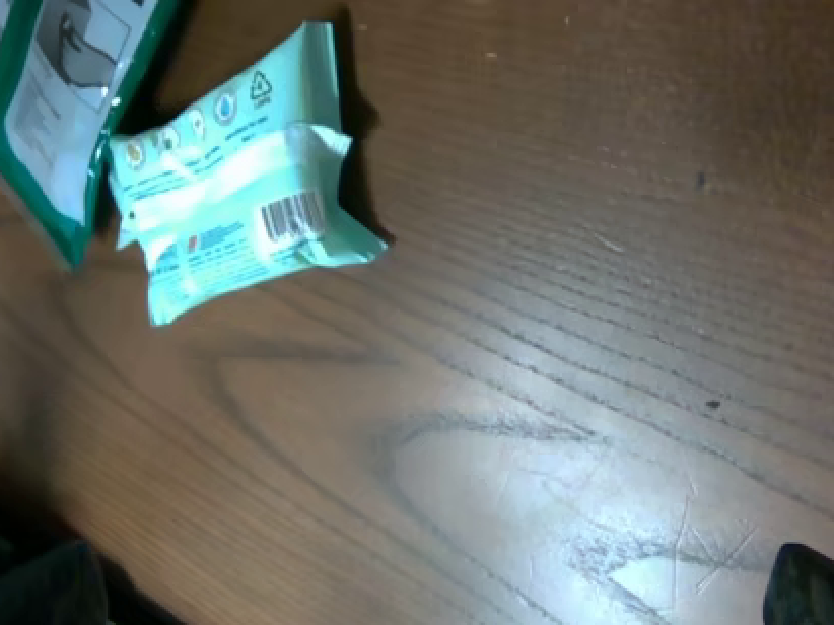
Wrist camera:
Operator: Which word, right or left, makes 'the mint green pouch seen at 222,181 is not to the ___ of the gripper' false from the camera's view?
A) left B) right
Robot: A) left
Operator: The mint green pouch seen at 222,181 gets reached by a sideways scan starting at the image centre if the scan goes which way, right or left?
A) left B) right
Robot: A) left
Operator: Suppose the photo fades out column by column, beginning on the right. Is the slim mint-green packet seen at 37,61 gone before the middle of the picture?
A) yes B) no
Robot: B) no
